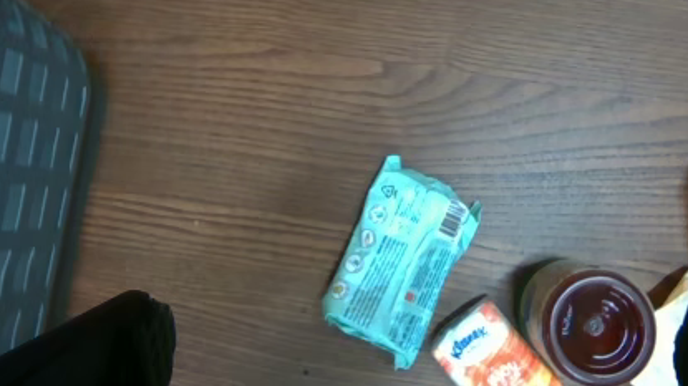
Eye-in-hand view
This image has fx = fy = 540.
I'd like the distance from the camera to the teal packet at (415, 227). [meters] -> Roughly 0.367 metres
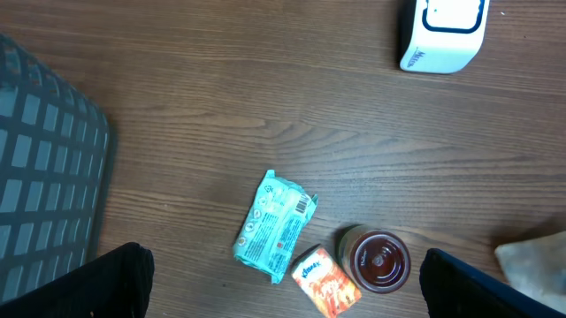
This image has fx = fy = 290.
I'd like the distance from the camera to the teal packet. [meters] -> Roughly 0.365 metres
